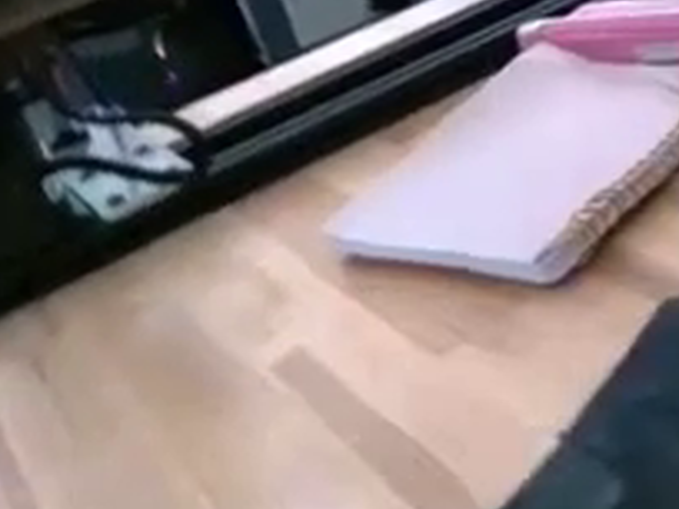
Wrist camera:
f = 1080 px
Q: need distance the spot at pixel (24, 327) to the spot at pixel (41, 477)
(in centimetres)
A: My estimate is 13.2 centimetres.
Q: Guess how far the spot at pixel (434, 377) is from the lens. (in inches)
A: Around 15.3 inches.
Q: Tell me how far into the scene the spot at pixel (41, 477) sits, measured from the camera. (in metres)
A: About 0.428 metres.
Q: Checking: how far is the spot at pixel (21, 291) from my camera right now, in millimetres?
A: 565 millimetres.
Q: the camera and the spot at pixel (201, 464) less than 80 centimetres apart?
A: yes
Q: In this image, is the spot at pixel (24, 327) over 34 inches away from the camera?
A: no
